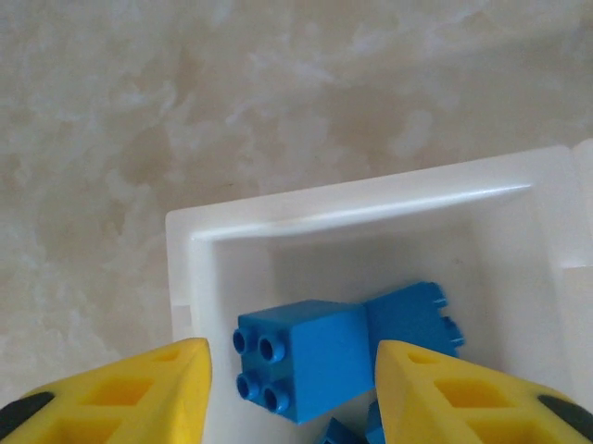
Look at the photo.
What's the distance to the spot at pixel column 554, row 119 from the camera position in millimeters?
Close to 164 mm.
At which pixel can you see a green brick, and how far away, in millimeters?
I don't see any green brick in this image.
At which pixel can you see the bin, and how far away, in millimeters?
column 352, row 205, 107 mm
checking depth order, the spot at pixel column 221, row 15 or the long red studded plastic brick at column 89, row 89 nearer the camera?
No long red studded plastic brick in view, so I can't say.
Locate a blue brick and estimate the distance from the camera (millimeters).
column 315, row 356, 120 mm
